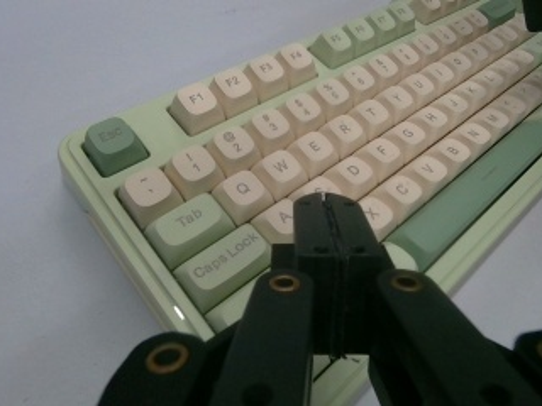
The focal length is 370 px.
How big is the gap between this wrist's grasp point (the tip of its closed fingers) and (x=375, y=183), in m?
0.05

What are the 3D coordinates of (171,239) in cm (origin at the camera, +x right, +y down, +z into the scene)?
(-3.3, 1.2, 12.5)

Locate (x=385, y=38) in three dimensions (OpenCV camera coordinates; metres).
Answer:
(0.065, -0.094, 0.206)

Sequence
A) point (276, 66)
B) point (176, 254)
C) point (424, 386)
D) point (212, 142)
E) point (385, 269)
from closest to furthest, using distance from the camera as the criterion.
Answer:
point (424, 386) < point (385, 269) < point (176, 254) < point (212, 142) < point (276, 66)

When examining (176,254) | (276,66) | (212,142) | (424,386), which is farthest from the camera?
(276,66)

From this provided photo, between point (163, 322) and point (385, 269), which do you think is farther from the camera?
point (163, 322)

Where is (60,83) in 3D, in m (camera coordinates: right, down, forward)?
(-0.118, -0.067, 0.210)

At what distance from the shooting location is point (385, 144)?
16.0cm

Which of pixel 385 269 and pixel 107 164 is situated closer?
pixel 385 269

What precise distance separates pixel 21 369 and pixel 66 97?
0.14 meters

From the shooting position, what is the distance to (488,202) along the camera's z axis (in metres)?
0.15

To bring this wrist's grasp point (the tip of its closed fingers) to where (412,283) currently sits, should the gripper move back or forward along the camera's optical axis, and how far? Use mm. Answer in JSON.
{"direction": "back", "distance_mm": 44}

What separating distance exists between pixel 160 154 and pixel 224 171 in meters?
0.03

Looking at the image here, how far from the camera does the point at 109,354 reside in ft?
0.43

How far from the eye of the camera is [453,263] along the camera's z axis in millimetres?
137

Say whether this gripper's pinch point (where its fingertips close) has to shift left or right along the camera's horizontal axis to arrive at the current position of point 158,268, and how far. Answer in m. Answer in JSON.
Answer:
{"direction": "left", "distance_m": 0.051}

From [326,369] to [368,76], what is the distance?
138 mm

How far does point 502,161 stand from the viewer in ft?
0.54

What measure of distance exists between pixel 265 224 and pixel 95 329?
7.3 centimetres

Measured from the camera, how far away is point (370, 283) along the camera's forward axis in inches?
2.90

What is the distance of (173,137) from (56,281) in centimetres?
7.3

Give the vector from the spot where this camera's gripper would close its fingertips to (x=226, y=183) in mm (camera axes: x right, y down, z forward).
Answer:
(-31, -15, 26)

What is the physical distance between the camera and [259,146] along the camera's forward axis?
0.15 m

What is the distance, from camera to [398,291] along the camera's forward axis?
0.216 feet

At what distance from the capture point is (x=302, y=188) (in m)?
0.14

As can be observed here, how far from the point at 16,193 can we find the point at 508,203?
21.8 cm

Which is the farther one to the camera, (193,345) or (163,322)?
(163,322)
